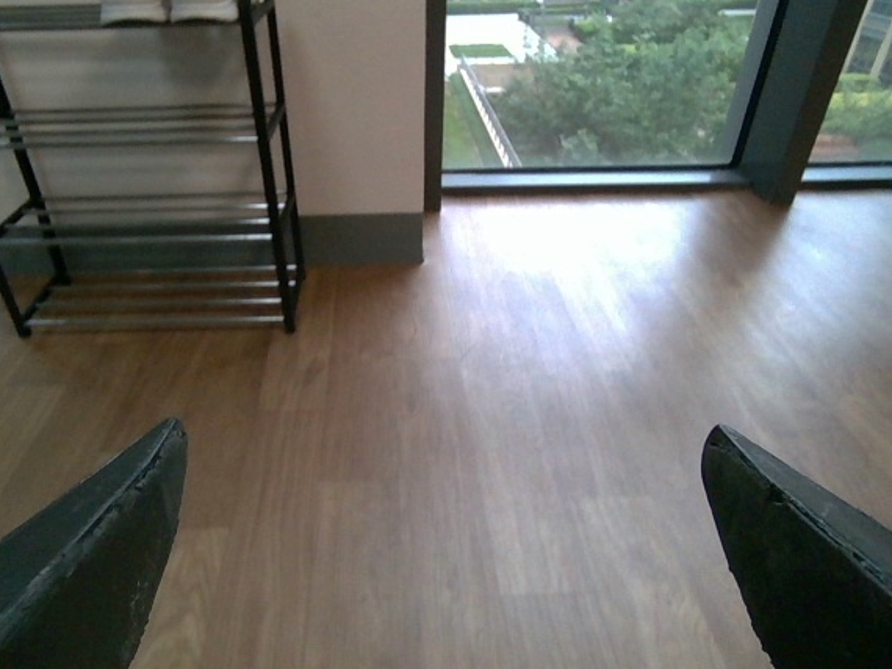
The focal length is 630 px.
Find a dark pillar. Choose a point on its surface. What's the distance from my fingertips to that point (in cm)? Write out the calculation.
Where the fingertips would meet: pixel (443, 440), depth ≈ 10.0 cm
Dark pillar: pixel (811, 43), depth ≈ 128.9 cm
Ahead = object depth − fingertip depth = 128.9 − 10.0 = 118.9 cm
Right of the fingertips ≈ 86.3 cm
Down from the fingertips ≈ -56.0 cm
Straight-line distance = √(ahead² + right² + down²) = √(118.9² + 86.3² + (-56.0)²) = 157.2 cm
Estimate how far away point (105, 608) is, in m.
0.076
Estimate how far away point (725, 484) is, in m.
0.093
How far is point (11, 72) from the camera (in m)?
1.005
